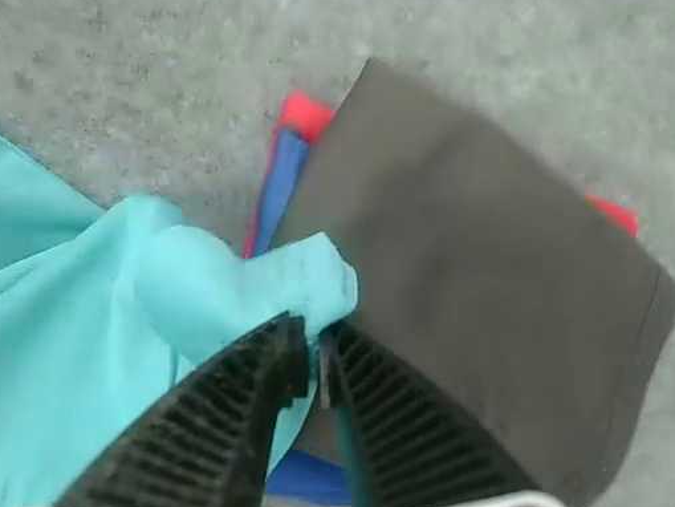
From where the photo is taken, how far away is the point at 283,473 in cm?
23.3

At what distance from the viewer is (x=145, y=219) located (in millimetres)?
232

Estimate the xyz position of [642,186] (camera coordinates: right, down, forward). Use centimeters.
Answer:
(15.7, -3.5, 31.0)

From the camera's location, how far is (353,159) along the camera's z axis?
23.5cm

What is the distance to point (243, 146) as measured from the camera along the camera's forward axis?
265 millimetres

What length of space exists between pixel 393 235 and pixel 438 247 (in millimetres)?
19

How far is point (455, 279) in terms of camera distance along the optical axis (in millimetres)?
239

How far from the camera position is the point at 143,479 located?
87mm

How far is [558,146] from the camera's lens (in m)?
0.30

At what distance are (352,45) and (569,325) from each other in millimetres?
155

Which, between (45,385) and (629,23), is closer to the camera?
(45,385)

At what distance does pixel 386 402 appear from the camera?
0.10m

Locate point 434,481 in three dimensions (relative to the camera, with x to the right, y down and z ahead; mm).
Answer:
(14, 33, 87)

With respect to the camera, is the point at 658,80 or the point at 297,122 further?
the point at 658,80

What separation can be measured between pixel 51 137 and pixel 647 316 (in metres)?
0.26

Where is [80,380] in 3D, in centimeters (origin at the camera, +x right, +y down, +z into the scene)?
(-9.2, 4.5, 21.7)

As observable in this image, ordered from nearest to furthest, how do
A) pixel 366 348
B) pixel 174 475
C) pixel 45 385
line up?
pixel 174 475 < pixel 366 348 < pixel 45 385

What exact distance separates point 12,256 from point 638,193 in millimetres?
293

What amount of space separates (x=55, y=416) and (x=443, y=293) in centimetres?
14.9

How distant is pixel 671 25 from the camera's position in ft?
1.02

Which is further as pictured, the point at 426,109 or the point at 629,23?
the point at 629,23

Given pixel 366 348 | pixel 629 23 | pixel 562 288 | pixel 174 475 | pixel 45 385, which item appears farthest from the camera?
pixel 629 23

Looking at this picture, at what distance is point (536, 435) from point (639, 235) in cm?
12.8
